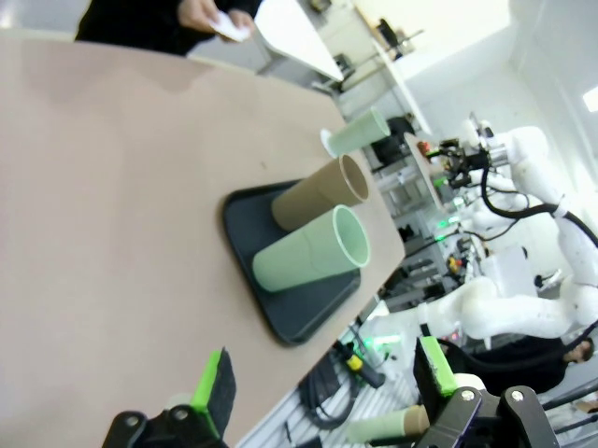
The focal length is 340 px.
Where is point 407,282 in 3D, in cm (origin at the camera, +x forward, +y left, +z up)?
(270.7, -90.0, -44.4)

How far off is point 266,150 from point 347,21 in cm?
405.2

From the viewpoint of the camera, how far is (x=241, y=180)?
568mm

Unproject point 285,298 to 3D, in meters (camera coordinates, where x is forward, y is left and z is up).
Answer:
(0.540, 0.022, -0.112)

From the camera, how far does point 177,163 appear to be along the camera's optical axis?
46.6cm

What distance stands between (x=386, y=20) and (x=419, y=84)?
3.649 ft

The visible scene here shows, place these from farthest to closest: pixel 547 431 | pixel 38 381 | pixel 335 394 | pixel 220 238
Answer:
1. pixel 335 394
2. pixel 220 238
3. pixel 38 381
4. pixel 547 431

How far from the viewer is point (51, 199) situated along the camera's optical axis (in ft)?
0.973

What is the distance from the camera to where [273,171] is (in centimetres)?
65.5

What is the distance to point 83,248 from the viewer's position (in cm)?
31.2

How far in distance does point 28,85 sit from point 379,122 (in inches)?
30.37

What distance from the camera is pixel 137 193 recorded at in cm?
39.5

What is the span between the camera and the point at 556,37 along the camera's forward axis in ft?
7.107

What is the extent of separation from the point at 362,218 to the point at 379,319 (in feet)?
1.104

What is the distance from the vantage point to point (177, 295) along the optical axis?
0.389 metres

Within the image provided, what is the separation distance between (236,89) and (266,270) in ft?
1.321

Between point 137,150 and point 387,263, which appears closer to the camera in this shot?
point 137,150

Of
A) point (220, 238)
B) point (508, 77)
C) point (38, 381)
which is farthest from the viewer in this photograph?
point (508, 77)

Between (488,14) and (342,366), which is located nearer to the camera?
(342,366)

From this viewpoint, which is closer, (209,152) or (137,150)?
(137,150)

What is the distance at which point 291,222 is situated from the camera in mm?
586

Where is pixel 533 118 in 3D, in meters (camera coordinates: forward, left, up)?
(3.634, -3.152, 1.490)

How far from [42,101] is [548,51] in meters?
3.991
